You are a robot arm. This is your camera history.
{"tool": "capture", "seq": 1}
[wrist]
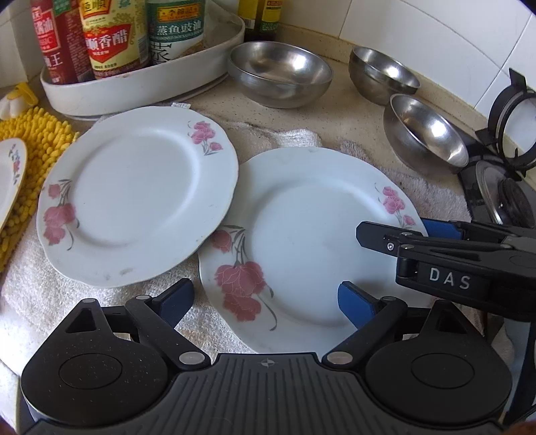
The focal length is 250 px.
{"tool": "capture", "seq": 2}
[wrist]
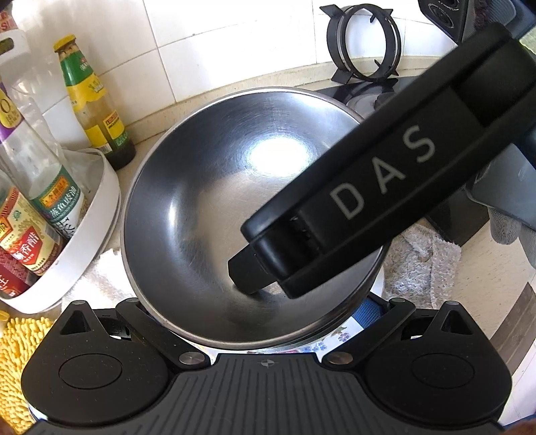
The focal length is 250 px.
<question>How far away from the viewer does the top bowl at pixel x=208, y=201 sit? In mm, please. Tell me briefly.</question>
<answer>Somewhere near 149 millimeters.</answer>
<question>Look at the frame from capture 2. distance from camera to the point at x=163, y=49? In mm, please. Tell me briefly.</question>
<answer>Maybe 317 millimeters.</answer>
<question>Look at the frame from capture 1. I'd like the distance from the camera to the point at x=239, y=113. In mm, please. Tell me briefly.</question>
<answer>The point at x=239, y=113 sits about 248 millimeters away.</answer>
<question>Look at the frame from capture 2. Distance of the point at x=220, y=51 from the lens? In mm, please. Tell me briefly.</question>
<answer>It's 364 millimeters away.</answer>
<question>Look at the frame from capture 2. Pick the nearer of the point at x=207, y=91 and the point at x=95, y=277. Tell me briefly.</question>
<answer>Going with the point at x=95, y=277.</answer>
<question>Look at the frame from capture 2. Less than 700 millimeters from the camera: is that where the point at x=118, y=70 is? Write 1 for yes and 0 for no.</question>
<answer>1</answer>
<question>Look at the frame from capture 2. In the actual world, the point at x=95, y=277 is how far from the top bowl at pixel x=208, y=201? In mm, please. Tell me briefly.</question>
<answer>Straight line: 197 millimeters.</answer>
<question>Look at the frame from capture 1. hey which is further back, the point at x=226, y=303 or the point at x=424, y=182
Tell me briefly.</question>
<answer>The point at x=424, y=182, it's more distant.</answer>
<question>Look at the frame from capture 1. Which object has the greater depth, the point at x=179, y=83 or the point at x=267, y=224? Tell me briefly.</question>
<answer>That would be the point at x=179, y=83.</answer>
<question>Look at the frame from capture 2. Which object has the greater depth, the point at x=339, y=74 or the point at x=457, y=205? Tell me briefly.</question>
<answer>The point at x=339, y=74 is further.</answer>
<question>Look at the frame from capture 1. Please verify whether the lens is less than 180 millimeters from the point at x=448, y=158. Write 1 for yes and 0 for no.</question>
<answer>0</answer>
